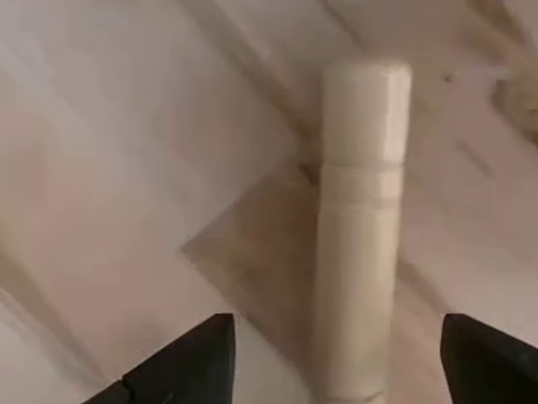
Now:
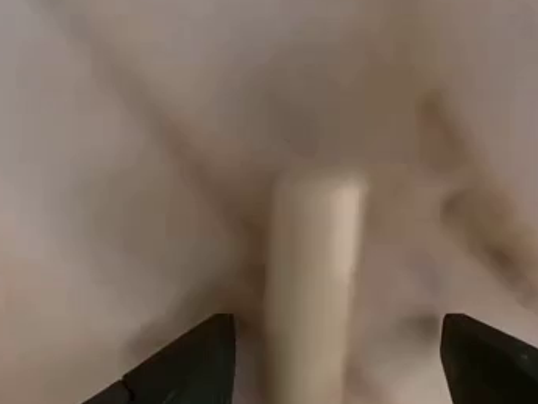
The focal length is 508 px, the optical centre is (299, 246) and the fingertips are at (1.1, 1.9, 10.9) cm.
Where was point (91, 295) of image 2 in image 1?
[153, 198]
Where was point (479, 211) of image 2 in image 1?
[529, 97]
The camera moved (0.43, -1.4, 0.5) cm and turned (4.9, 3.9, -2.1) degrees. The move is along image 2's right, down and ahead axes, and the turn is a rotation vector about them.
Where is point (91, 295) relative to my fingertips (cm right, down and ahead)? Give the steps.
Match in image 1: (153, 198)
Lens distortion: small
With the camera's turn undone = (153, 198) rotated by (-4.9, -3.9, 2.1) degrees = (117, 235)
Parallax in y = 235 - 295 = -60 px
Pixels from centre = 235 - 246 = -11 px
Depth = (focal length * move down - pixels from centre * move ahead) / parallax = (508 * (-1.4) - (-11) * 0.5) / (-60) = (-711.2 - (-5.5)) / (-60) = -705.7 / (-60) = 11.8 cm
Right of the camera = (x - centre x) * depth / focal length = (91 - 299) * 11.8 / 508 = -4.8 cm
Down from the camera = (y - centre y) * depth / focal length = (295 - 246) * 11.8 / 508 = 1.1 cm
From the fingertips = (right, down, depth) - fingertips = (-4.8, 1.1, 11.8) - (1.1, 1.9, 10.9) = (-5.9, -0.8, 0.9) cm
Between the fingers? no
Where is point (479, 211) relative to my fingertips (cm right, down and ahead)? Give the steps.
Match in image 1: (529, 97)
Lens distortion: small
With the camera's turn undone = (529, 97) rotated by (-4.9, -3.9, 2.1) degrees = (489, 154)
Parallax in y = 154 - 211 = -57 px
Pixels from centre = 154 - 246 = -92 px
Depth = (focal length * move down - pixels from centre * move ahead) / parallax = (508 * (-1.4) - (-92) * 0.5) / (-57) = (-711.2 - (-46)) / (-57) = -665.2 / (-57) = 11.7 cm
Right of the camera = (x - centre x) * depth / focal length = (479 - 299) * 11.7 / 508 = 4.1 cm
Down from the camera = (y - centre y) * depth / focal length = (211 - 246) * 11.7 / 508 = -0.8 cm
From the fingertips = (right, down, depth) - fingertips = (4.1, -0.8, 11.7) - (1.1, 1.9, 10.9) = (3.0, -2.7, 0.8) cm
Between the fingers? no
